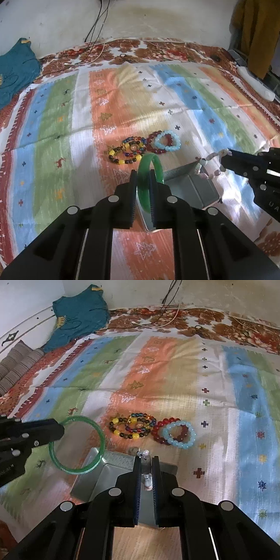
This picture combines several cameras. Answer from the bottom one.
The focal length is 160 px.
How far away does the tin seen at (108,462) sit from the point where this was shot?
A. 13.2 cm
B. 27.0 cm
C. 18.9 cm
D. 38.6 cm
B. 27.0 cm
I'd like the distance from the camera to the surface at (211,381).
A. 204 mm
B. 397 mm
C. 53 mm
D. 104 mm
B. 397 mm
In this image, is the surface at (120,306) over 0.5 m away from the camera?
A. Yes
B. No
A. Yes
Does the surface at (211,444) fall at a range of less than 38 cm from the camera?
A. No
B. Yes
B. Yes
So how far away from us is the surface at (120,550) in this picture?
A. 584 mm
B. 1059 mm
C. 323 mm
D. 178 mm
D. 178 mm
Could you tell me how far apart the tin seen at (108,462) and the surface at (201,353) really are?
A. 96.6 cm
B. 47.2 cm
B. 47.2 cm
